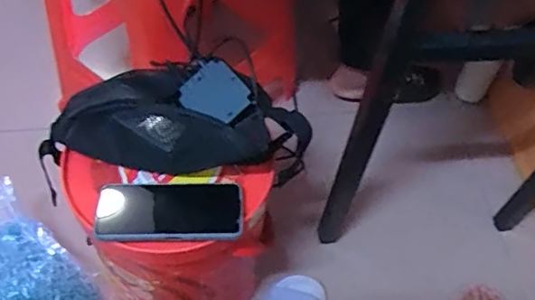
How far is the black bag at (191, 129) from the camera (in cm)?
67.7
